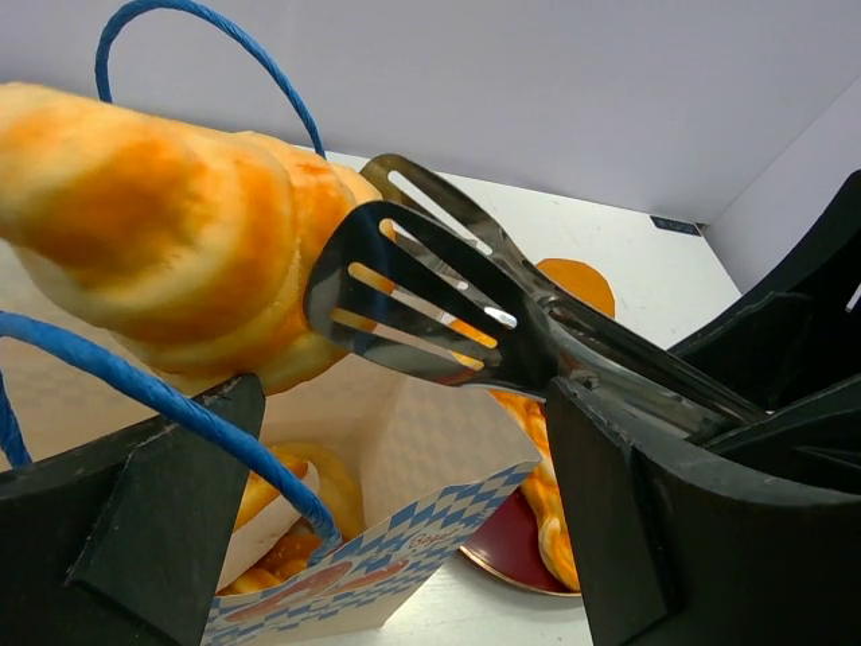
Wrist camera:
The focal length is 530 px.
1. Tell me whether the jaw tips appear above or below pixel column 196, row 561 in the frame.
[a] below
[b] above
[b] above
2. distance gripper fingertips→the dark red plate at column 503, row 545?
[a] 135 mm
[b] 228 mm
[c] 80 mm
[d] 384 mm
[d] 384 mm
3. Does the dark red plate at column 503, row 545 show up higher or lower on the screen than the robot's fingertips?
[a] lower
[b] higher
[a] lower
